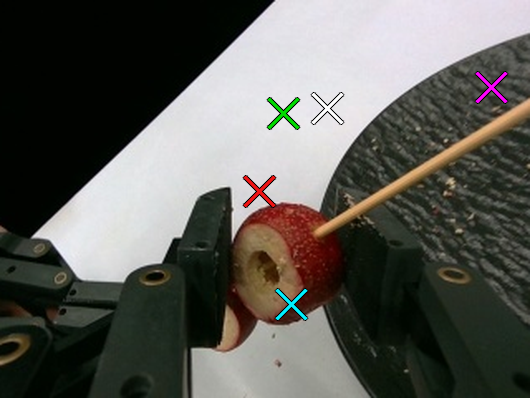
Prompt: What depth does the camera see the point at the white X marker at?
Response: approximately 0.281 m

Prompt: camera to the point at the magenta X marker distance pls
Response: approximately 0.185 m

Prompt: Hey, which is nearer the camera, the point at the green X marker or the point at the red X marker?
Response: the point at the red X marker

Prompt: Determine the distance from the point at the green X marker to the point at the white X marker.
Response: approximately 0.042 m

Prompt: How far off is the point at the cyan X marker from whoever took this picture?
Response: approximately 0.084 m

